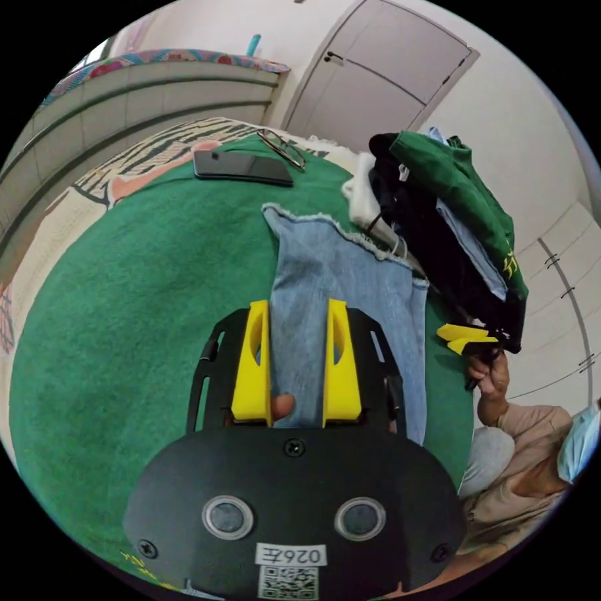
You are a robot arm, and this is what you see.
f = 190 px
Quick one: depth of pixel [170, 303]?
The depth at pixel [170, 303] is 185 millimeters.

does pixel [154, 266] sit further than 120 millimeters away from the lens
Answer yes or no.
Yes

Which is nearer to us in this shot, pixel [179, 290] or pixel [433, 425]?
In the comparison between pixel [179, 290] and pixel [433, 425], the closer to the camera is pixel [179, 290].

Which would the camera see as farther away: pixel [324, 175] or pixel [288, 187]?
Measured from the camera, the farther of pixel [324, 175] and pixel [288, 187] is pixel [324, 175].

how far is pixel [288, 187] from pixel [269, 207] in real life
A string stretched from pixel [269, 207] to pixel [288, 187] would measure 132 millimeters.

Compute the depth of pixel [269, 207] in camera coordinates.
The estimated depth of pixel [269, 207] from the camera is 297 millimeters.

